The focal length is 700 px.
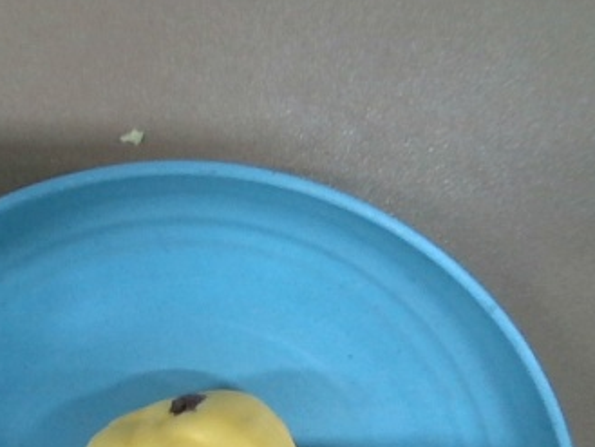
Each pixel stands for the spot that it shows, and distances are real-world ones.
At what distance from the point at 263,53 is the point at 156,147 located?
1.38 inches

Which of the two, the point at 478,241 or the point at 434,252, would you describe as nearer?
the point at 434,252

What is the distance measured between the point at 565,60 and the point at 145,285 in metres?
0.119

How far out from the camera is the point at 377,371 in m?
0.179

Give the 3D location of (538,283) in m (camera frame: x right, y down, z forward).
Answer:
(0.063, 0.016, 0.190)

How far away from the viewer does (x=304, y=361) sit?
0.585 ft

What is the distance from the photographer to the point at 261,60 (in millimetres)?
177

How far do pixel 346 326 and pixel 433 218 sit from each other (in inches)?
1.43

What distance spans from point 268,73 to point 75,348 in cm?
8.4

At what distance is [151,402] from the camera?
174mm

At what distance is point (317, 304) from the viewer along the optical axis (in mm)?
175

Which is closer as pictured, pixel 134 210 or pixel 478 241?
pixel 134 210

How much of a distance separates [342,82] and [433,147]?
2.8 cm

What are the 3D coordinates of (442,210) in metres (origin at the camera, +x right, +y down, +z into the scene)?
(0.037, -0.003, 0.185)

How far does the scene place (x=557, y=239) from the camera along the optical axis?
18.9cm

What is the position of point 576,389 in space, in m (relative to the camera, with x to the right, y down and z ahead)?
(0.075, 0.045, 0.193)

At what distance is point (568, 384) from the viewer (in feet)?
0.632

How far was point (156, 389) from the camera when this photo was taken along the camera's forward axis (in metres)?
0.174

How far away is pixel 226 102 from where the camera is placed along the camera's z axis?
0.177 m
